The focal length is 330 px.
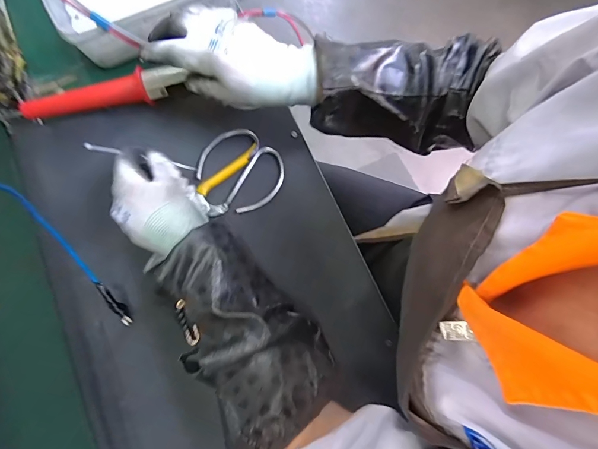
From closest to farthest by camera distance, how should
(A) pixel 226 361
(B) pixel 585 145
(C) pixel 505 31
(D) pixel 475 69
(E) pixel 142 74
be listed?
(B) pixel 585 145, (A) pixel 226 361, (D) pixel 475 69, (E) pixel 142 74, (C) pixel 505 31

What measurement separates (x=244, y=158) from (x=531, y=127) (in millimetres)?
292

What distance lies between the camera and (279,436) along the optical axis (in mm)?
264

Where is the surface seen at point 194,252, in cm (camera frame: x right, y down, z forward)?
(-9.3, 2.5, 29.7)

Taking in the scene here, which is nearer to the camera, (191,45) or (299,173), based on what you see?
(191,45)

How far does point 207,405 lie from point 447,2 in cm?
170.1

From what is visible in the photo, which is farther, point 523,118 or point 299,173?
point 299,173

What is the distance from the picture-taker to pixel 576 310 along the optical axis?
170 millimetres

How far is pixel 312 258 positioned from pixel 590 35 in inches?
11.85

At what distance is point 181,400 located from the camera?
35.9cm

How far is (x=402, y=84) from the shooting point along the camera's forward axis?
0.339 meters

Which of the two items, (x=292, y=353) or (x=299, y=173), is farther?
(x=299, y=173)

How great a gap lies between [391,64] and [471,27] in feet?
4.702

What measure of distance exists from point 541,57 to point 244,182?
30.4 cm

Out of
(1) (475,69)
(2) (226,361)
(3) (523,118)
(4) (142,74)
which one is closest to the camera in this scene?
(3) (523,118)

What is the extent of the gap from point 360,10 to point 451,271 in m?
1.538

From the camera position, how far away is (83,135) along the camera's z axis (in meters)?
0.442

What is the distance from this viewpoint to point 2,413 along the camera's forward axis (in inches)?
13.92

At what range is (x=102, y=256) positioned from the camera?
41.2cm

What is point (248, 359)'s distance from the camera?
28.2 cm

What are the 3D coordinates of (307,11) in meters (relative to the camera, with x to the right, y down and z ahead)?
(0.035, -0.855, 1.340)

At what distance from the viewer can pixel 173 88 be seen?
1.372 ft

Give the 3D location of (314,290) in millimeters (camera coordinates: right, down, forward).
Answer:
(18, 76, 388)
